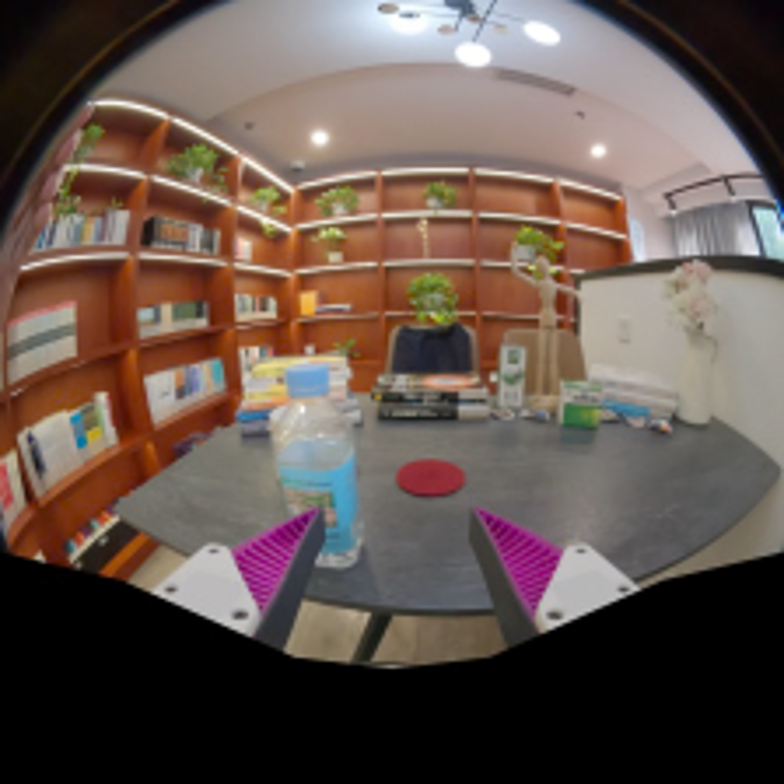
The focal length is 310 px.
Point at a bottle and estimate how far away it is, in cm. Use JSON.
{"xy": [313, 439], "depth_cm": 19.7}
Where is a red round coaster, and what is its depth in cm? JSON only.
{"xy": [421, 477], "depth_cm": 37.0}
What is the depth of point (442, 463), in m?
0.407
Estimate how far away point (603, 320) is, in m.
1.088
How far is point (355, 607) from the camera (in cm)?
18.7
